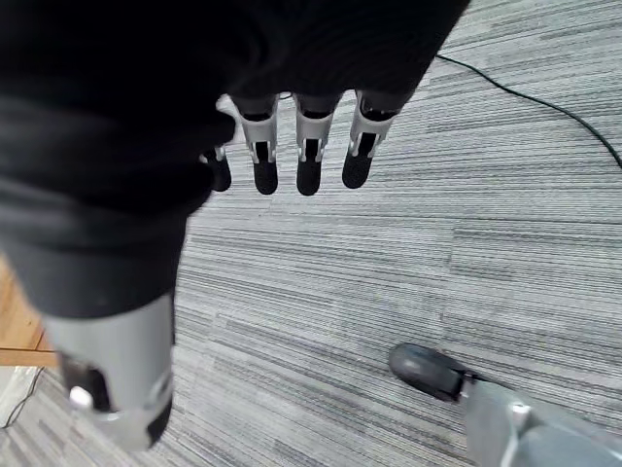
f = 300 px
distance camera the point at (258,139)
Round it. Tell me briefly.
I'd estimate 6 inches.
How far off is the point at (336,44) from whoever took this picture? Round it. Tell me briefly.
Close to 3 inches.
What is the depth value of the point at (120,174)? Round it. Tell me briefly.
It's roughly 2 inches from the lens.
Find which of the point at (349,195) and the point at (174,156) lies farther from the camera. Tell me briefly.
the point at (349,195)
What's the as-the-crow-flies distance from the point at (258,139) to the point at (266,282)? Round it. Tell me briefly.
roughly 20 inches
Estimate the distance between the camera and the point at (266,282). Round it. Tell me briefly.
Maybe 26 inches.
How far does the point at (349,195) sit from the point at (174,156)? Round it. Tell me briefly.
Around 23 inches, point to point.
